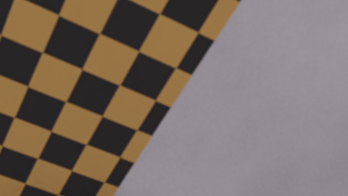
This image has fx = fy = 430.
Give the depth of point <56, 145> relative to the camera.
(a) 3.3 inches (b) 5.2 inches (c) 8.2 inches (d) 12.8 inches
(b) 5.2 inches
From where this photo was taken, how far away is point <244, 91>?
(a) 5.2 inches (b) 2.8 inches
(a) 5.2 inches
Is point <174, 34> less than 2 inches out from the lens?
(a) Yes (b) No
(b) No
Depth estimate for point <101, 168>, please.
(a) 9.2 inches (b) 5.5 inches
(b) 5.5 inches
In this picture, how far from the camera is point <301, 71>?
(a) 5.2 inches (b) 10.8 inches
(a) 5.2 inches
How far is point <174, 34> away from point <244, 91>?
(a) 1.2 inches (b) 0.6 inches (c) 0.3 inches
(a) 1.2 inches
